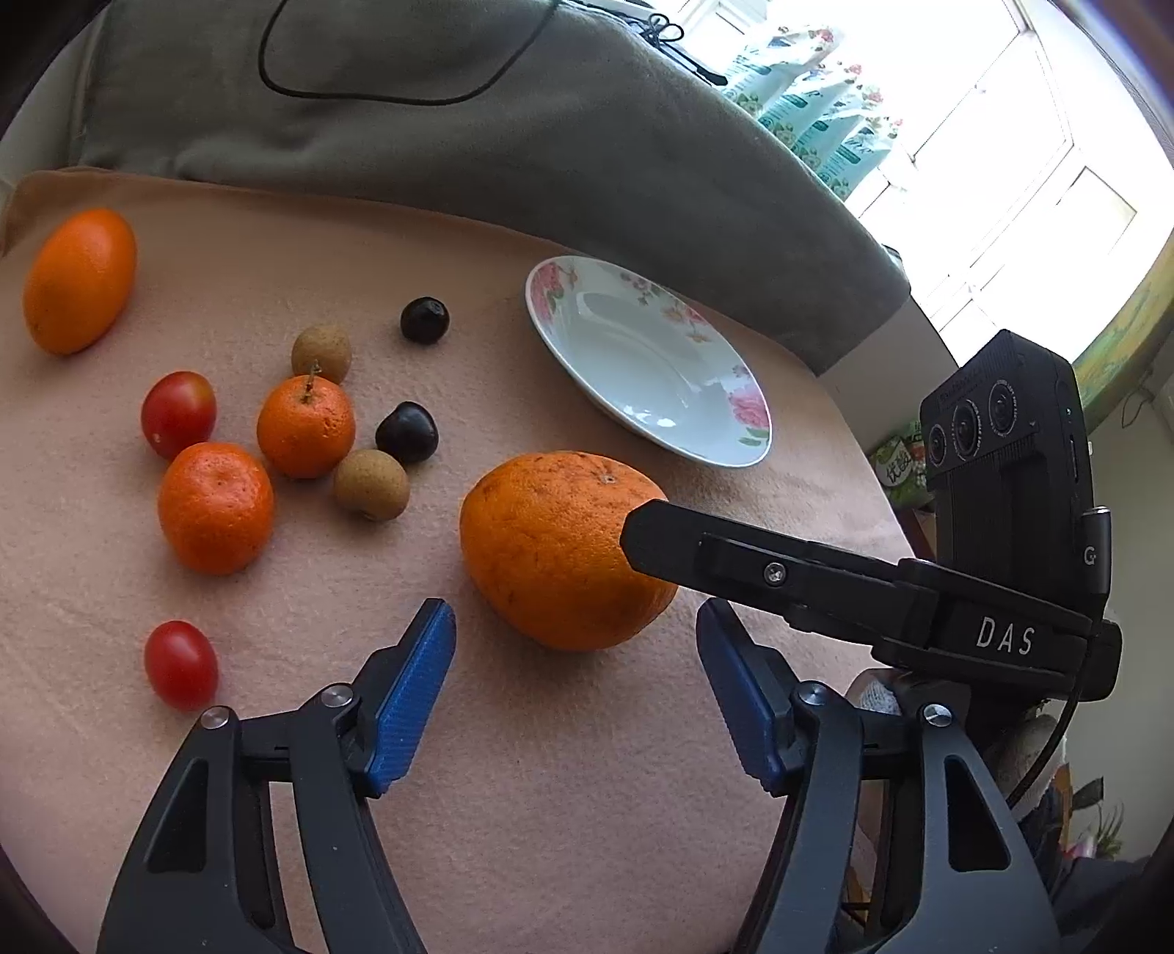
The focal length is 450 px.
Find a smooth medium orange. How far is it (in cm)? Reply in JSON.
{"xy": [544, 518], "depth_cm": 12.1}
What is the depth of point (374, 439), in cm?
16.7
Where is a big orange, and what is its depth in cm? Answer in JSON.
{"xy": [213, 492], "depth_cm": 9.6}
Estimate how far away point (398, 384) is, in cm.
18.8
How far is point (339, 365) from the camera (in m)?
0.16
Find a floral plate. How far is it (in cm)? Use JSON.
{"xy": [633, 346], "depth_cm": 29.5}
